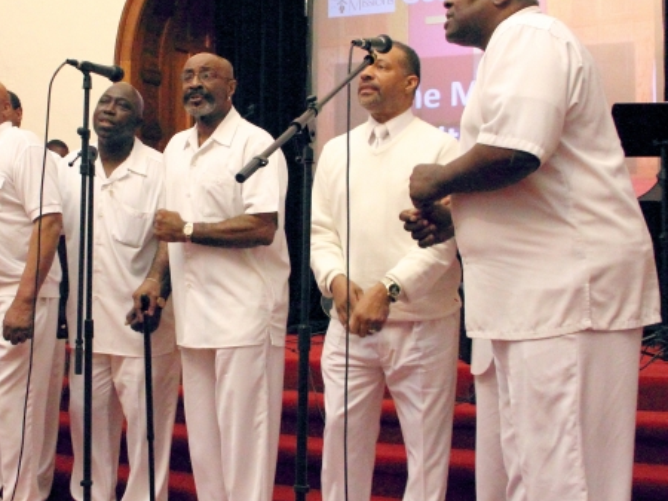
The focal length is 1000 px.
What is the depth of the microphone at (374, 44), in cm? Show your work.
Opposite edges: (351, 43), (392, 43)
Real span across the view ≈ 11.0 cm
Span in pixels = 392 − 351 = 41 px
Distance from the camera = focal length × real span / span in pixels = 1000 × 11.0 / 41 = 268.3 cm
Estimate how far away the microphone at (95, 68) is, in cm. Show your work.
Opposite edges: (65, 63), (124, 72)
Real span across the view ≈ 18.1 cm
Span in pixels = √((124 − 65)² + (72 − 63)²) = 60 px
Distance from the camera = focal length × real span / span in pixels = 1000 × 18.1 / 60 = 301.7 cm
